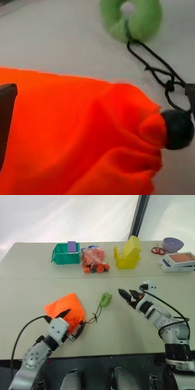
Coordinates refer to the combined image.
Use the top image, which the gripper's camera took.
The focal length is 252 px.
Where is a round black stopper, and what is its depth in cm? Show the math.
Pixel: (177, 128)
Edge pixels: (176, 109), (180, 149)
Size in pixels = √((180 − 176)² + (149 − 109)²) = 40 px
Physical size ≈ 1.5 cm
Depth = focal length × physical size / size in pixels = 252 × 1.5 / 40 = 9.4 cm
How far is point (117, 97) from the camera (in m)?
0.108
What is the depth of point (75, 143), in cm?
9.9
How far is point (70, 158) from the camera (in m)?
0.096
